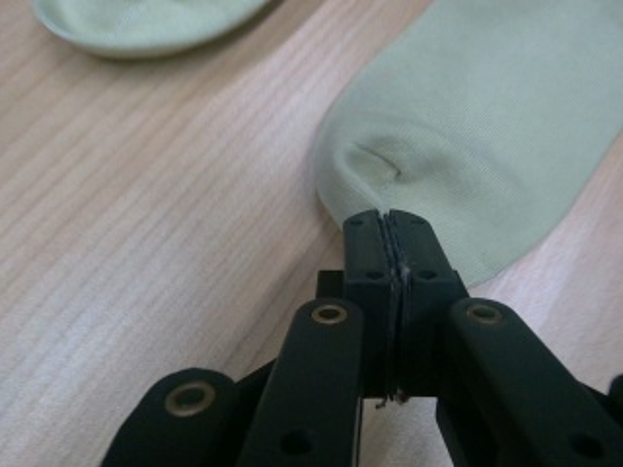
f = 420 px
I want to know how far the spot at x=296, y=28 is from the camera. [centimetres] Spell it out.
fifteen centimetres
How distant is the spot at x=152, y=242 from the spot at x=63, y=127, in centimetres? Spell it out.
five centimetres
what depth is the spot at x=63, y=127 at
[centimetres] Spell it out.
thirteen centimetres
